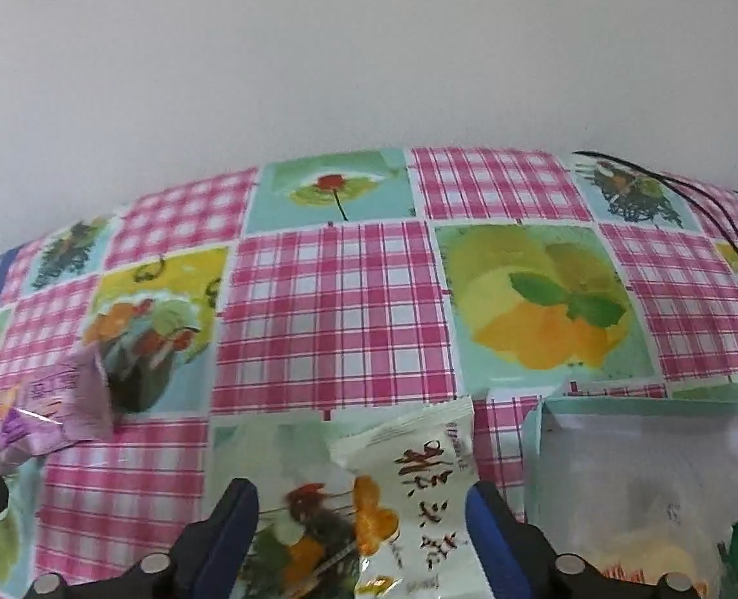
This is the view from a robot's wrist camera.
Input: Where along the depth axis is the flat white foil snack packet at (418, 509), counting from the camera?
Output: 5.2 in
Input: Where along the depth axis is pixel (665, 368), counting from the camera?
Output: 6.9 in
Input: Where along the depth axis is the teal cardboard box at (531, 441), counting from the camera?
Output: 5.5 in
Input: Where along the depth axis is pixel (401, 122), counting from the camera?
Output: 11.7 in
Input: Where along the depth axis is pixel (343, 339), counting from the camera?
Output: 7.9 in
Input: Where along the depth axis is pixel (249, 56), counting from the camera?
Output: 9.9 in
